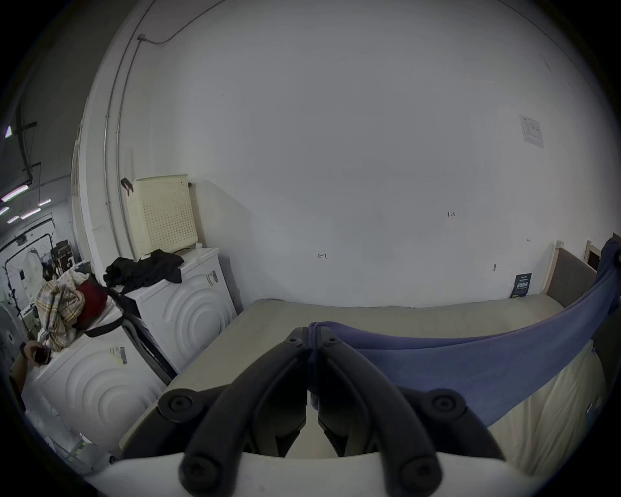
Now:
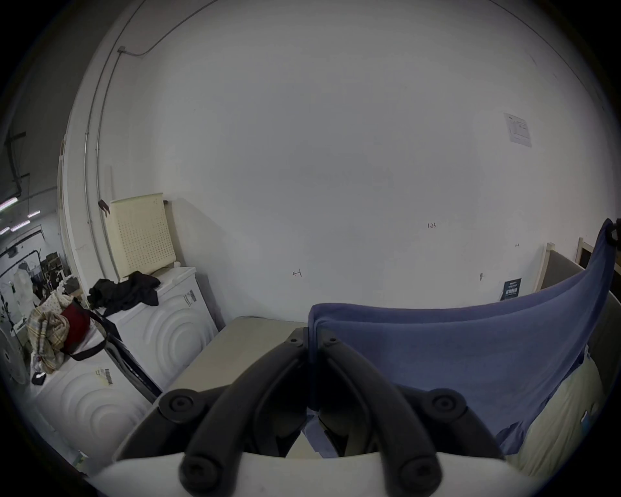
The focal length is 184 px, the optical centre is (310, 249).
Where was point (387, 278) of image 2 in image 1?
[408, 262]
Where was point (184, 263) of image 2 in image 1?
[206, 244]
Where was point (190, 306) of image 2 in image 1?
[212, 287]
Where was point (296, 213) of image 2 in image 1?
[325, 196]
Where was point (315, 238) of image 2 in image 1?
[342, 221]
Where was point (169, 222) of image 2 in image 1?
[192, 205]
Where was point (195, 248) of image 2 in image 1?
[218, 229]
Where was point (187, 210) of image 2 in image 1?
[212, 192]
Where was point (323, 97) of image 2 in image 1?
[353, 89]
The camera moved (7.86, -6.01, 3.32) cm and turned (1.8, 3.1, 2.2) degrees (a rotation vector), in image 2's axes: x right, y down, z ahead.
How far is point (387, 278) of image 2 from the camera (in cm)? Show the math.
Same point in image 1: (408, 262)
Lens distortion: too large to triangulate
Depth by eye ≈ 81.1 cm
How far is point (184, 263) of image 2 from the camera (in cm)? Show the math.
Same point in image 1: (206, 244)
Lens distortion: too large to triangulate
Depth by eye ≈ 110.9 cm
